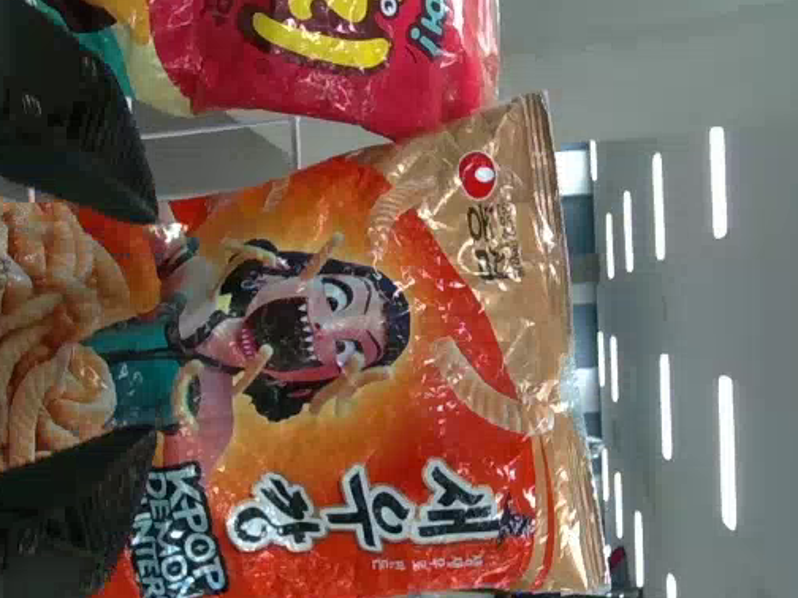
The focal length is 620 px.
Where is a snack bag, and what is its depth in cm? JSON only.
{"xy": [345, 361], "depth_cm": 19.5}
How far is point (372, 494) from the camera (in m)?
0.203
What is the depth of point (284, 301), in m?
0.192
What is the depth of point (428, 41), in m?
0.201
